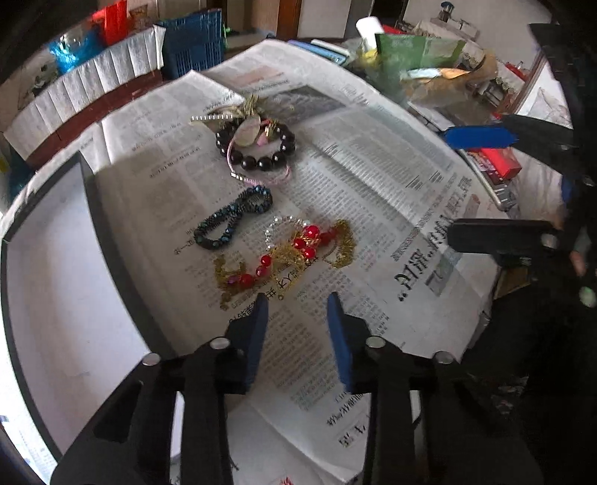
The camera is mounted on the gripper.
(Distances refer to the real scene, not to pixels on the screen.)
How far are the spot at pixel (363, 256) and the spot at pixel (319, 299) from each other?
I get 4.8 centimetres.
quick q: the spot at pixel (434, 72) farther from cam than the spot at pixel (363, 256)? True or false?
True
Would the spot at pixel (302, 92) be farther from the viewpoint than the spot at pixel (319, 299)? True or false?
True
distance from camera to the spot at pixel (315, 286)?
Depth: 15.7 centimetres.
how much further back is the spot at pixel (297, 284) compared to the spot at pixel (410, 369)
9.3 centimetres more distance.
need distance the spot at pixel (434, 72) to the spot at pixel (302, 92)
Close to 22.5 centimetres.
